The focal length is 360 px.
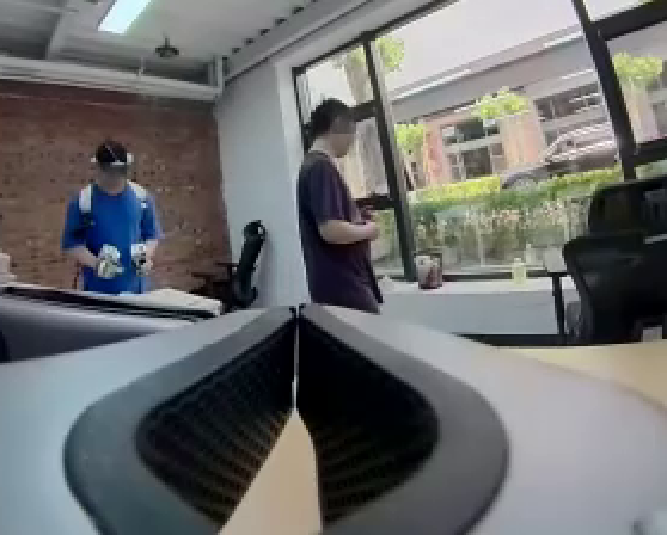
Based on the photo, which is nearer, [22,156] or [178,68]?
[22,156]

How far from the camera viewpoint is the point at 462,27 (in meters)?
2.159

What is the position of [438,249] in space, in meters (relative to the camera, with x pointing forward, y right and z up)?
(2.816, 0.817, 0.115)

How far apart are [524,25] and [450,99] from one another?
2.511 feet

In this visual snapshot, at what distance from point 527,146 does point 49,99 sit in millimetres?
3847

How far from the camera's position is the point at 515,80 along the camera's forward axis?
209.6 cm

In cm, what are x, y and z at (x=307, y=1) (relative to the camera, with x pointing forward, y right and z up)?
(233.6, -19.6, 213.3)

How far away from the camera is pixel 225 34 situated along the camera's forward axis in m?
2.673

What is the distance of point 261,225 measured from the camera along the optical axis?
323.9 cm

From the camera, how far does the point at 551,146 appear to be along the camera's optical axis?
2.117 metres

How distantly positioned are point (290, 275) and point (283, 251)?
232 mm

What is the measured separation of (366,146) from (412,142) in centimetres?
42.0

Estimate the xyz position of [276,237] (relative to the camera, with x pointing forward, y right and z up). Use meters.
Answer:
(3.437, -0.546, 0.271)

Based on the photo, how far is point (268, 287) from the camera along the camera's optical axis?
3.633 metres

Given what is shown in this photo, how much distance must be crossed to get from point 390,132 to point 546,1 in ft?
4.989

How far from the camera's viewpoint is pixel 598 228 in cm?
94.2

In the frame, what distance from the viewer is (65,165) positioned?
2.506 metres

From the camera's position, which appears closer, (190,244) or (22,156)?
(22,156)

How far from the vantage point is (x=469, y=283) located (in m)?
2.583

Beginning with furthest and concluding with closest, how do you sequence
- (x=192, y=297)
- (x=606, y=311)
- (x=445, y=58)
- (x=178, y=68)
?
(x=178, y=68)
(x=445, y=58)
(x=192, y=297)
(x=606, y=311)

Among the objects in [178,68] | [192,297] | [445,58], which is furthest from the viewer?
[178,68]

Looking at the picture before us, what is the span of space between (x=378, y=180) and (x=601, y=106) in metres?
1.756
